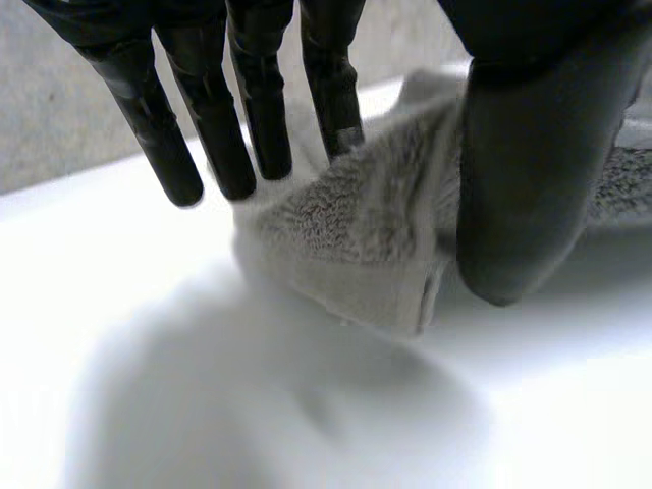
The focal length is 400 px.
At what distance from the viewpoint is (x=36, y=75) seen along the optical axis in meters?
0.500

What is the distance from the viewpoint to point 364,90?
31.01 inches

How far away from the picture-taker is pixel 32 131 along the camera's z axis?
515 mm

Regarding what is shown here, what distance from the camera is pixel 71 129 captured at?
53.9 centimetres

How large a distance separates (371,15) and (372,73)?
0.338 feet

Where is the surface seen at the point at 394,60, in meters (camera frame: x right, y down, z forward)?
(0.140, -0.388, 0.823)

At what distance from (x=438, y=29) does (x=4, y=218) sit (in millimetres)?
863

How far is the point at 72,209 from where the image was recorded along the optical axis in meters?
0.452

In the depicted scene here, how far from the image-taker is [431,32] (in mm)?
859

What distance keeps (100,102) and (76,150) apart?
74 millimetres

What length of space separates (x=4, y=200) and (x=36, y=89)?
14.7 cm

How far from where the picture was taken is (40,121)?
517mm

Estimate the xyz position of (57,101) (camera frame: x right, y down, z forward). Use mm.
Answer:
(-354, -193, 520)

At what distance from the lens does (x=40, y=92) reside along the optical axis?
19.99 inches

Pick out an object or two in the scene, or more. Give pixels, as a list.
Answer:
- terry cloth (357, 225)
